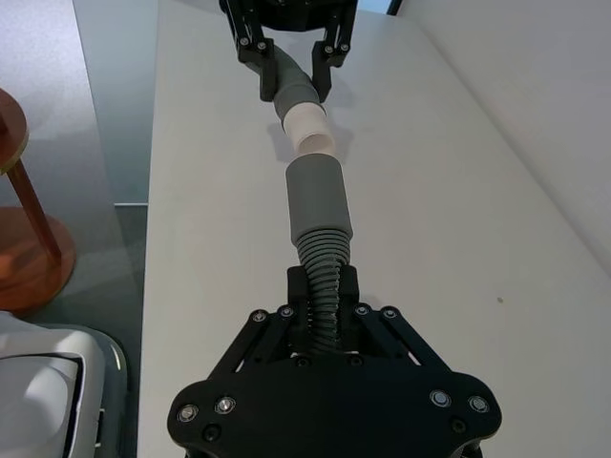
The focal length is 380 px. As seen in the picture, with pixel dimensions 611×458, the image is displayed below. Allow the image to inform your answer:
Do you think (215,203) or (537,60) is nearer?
(215,203)

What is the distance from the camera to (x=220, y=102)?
1.322ft

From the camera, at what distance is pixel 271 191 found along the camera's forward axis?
13.30 inches

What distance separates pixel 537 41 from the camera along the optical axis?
1.495 ft

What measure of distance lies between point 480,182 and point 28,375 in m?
0.619

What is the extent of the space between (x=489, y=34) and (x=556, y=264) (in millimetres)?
354

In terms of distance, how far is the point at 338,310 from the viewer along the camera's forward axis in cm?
15.1

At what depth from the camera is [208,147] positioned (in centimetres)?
35.7

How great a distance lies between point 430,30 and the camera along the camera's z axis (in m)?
0.665

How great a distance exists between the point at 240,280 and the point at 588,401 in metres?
0.274

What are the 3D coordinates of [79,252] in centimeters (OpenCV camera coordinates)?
(-61.1, 6.4, 100.0)

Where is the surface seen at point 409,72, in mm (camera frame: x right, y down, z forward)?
(149, -230, 548)

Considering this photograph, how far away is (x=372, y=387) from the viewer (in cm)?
10.3

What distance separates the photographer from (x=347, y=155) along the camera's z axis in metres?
0.402

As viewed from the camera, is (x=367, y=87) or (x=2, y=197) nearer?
(x=367, y=87)

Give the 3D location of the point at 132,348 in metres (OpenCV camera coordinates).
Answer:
(-0.409, 0.281, 0.869)

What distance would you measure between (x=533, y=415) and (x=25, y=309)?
1012 mm

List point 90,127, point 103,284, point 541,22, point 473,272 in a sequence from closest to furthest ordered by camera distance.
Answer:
point 473,272 < point 541,22 < point 103,284 < point 90,127

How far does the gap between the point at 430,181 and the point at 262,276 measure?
229mm

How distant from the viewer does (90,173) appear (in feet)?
3.820

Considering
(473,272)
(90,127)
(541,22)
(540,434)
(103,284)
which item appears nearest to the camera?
(540,434)

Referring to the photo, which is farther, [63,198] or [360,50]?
[63,198]

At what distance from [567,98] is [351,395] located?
18.73 inches
